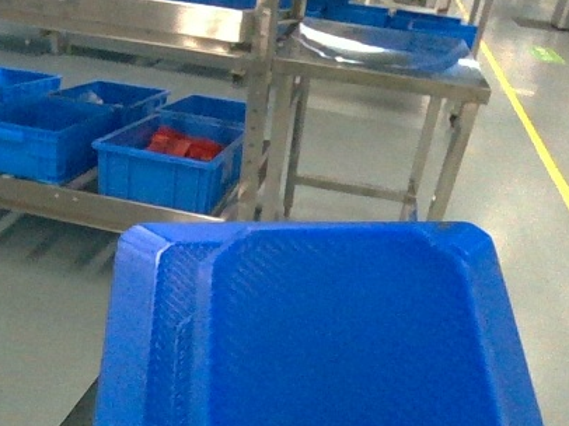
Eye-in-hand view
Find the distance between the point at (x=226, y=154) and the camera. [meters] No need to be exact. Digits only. 1.6
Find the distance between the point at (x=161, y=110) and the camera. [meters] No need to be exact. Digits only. 2.0
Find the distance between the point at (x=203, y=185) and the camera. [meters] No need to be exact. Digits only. 1.5
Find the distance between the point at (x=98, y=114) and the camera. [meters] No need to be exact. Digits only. 2.0
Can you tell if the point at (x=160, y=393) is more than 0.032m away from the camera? Yep.
